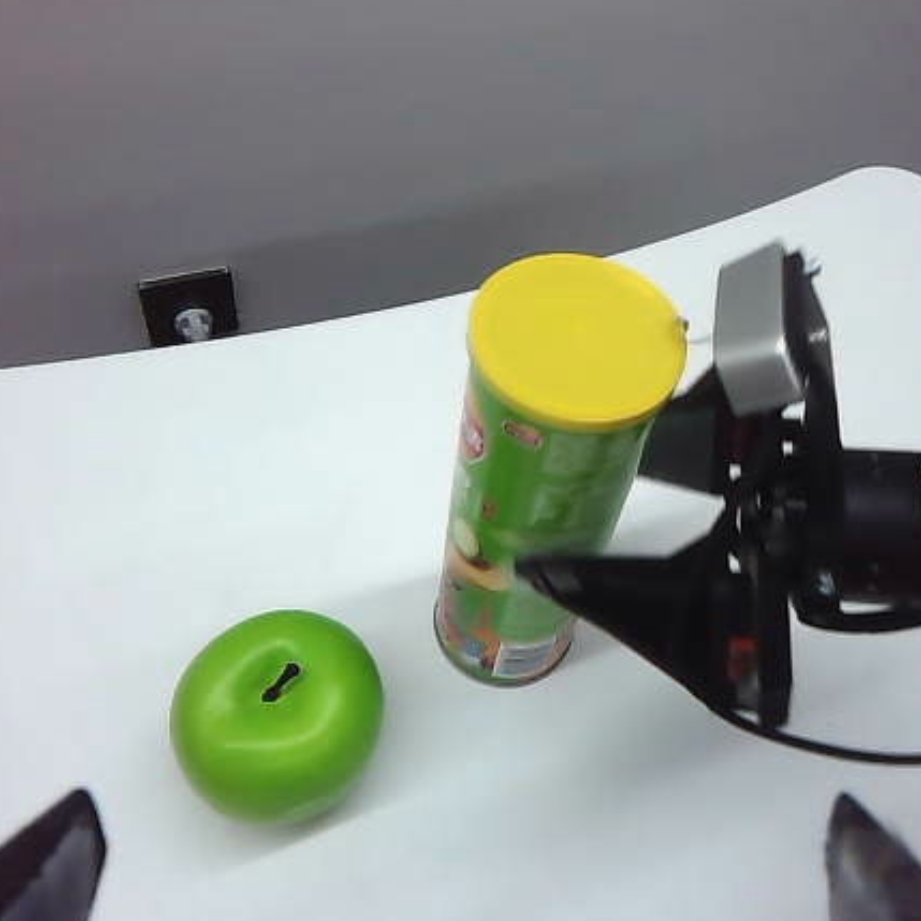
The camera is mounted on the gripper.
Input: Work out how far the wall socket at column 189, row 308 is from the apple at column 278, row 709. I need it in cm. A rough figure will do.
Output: Approx. 73 cm
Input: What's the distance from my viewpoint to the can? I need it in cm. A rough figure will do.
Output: Approx. 30 cm
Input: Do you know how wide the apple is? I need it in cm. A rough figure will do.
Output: Approx. 8 cm
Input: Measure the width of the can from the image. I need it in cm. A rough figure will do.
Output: Approx. 6 cm
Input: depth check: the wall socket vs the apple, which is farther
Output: The wall socket
